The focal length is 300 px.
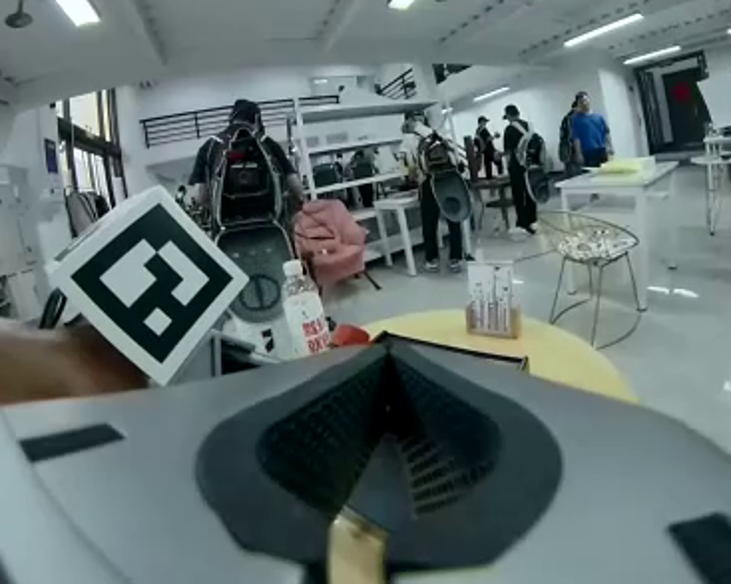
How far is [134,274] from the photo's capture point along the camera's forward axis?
117mm

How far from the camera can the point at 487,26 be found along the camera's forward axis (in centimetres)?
254.4

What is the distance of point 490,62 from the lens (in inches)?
136.33

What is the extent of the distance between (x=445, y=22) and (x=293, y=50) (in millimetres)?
1988

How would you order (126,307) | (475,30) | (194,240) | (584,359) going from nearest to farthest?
(126,307)
(194,240)
(584,359)
(475,30)

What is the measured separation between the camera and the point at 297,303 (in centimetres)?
51.3

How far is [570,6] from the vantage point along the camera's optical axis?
2.132 metres

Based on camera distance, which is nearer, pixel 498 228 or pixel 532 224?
pixel 532 224

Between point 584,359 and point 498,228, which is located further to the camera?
point 498,228

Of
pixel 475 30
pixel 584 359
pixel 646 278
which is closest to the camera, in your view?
pixel 584 359

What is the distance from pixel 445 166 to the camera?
2327 mm

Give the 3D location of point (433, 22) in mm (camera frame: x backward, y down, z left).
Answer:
(-2645, -3247, -798)

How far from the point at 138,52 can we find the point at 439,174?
10.980 feet

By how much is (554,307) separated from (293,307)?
1.862 metres

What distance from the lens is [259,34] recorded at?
2.463m

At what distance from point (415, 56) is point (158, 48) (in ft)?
10.492

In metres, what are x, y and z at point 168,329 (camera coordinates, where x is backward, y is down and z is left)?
(-0.126, 0.020, 0.086)

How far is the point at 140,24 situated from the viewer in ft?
5.027

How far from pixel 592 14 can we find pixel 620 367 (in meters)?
4.670

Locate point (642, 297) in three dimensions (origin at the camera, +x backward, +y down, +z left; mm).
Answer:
(-1387, 147, -1587)

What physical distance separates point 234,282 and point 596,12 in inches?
207.70

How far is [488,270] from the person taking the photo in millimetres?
547

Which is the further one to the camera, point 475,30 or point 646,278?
point 475,30
